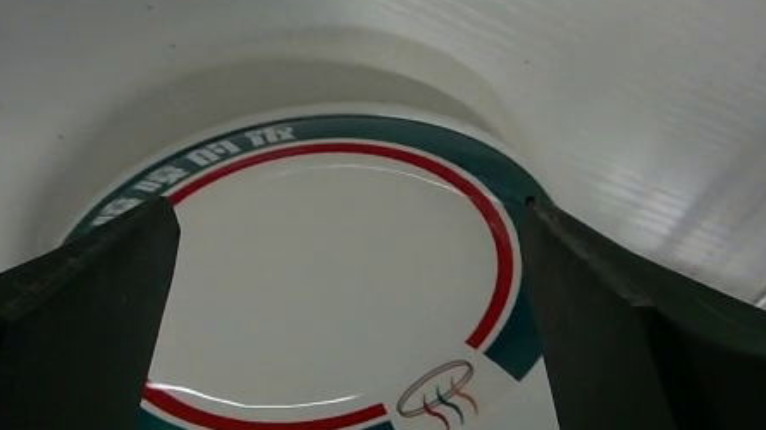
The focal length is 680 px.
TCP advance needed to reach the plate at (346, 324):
0.034 meters
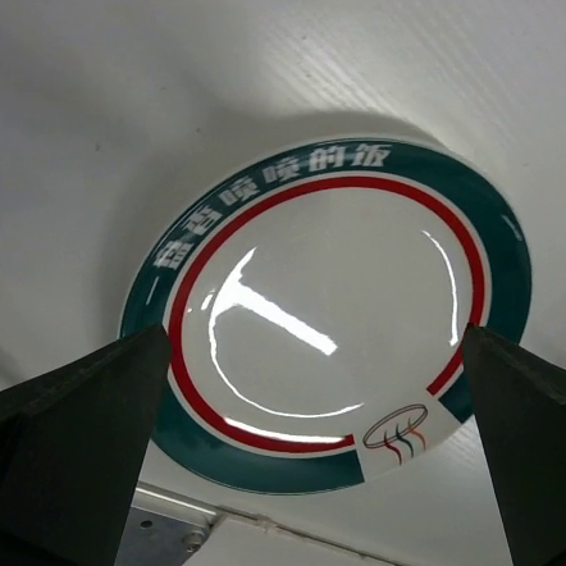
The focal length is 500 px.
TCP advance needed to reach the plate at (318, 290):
0.063 meters
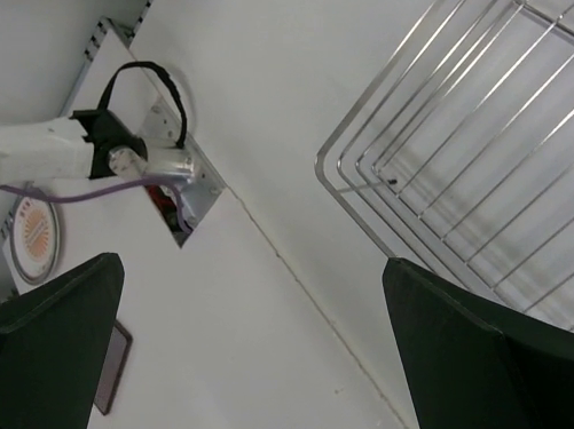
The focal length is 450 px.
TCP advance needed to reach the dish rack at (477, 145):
0.232 meters
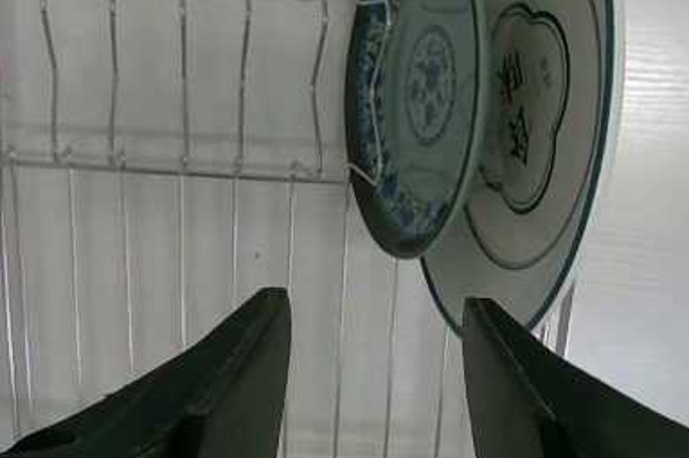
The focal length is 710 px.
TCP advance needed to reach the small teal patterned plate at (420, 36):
0.183 meters
